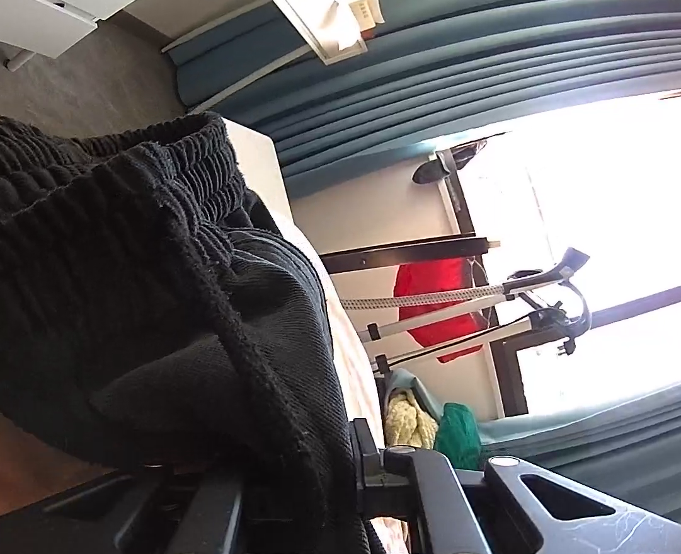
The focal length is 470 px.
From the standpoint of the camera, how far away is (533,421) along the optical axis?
164.0cm

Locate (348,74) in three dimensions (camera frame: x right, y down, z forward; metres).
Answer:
(0.034, -0.776, 1.681)

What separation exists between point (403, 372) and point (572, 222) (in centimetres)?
102.7

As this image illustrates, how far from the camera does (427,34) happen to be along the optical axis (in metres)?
1.64

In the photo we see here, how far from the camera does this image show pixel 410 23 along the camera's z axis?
1661 millimetres

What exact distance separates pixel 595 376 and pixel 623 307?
32.9 cm

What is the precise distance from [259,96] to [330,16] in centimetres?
56.5

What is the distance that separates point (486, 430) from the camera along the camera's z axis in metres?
1.72

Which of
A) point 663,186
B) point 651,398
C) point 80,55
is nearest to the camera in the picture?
point 80,55

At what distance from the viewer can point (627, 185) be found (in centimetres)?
179.7

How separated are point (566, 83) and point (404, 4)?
2.322 ft

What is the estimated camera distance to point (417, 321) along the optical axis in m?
1.35

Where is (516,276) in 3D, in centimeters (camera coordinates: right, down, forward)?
(51.8, -0.8, 131.4)

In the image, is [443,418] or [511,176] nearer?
[443,418]

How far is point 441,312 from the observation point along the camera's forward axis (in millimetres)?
1336

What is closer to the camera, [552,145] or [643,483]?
[643,483]

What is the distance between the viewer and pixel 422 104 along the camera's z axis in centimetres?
167.5
